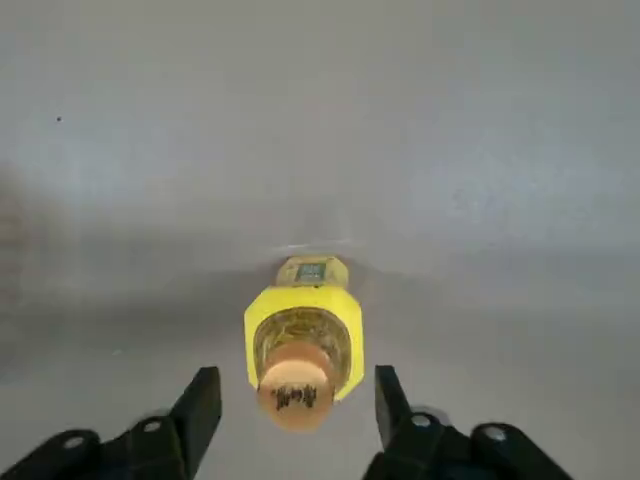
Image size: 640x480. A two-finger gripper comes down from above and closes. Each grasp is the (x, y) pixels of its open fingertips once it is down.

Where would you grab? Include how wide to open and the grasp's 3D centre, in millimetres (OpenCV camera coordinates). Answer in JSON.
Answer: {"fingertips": [[234, 364], [366, 361]], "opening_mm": 60, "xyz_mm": [-10, 56, 177]}

